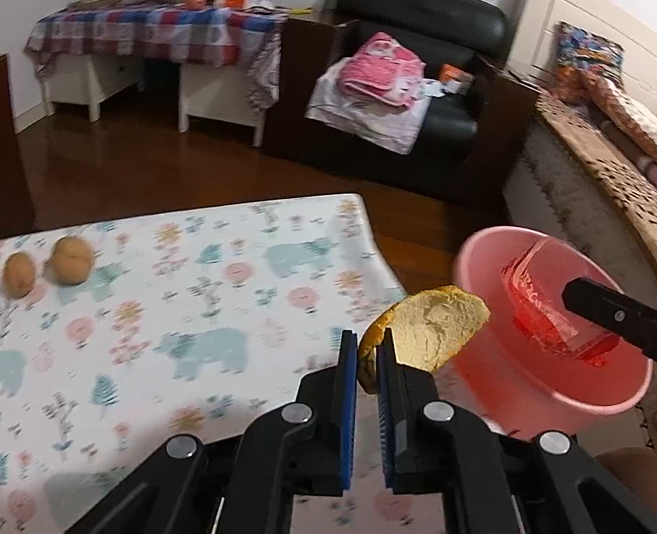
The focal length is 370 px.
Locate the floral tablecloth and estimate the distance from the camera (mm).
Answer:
[160,340], 240 mm

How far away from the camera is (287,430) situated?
0.075m

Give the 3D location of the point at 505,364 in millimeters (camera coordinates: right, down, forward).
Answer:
(118, 68, 227)

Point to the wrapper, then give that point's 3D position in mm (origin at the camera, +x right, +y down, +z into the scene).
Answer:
[547, 316], at (130, 31, 195)

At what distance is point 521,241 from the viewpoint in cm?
36.0

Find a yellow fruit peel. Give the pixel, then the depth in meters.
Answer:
(432, 331), 0.137 meters

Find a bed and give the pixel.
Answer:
[643, 175]

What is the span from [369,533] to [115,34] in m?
1.677

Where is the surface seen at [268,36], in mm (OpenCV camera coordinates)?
(-225, -776, 1088)

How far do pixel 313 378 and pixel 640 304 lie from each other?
151 mm

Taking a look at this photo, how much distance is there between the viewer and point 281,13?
1.133 metres

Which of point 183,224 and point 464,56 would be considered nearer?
point 183,224

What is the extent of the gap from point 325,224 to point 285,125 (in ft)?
3.449

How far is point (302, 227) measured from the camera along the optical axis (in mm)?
346

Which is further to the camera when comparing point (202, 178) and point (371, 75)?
point (202, 178)

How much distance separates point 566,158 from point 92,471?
1158 millimetres

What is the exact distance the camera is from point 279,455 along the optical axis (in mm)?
69

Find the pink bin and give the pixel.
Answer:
(553,382)

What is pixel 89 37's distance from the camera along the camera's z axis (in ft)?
3.650

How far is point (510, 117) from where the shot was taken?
1.074 metres

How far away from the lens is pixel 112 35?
1.109 metres

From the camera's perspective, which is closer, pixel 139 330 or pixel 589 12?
pixel 139 330
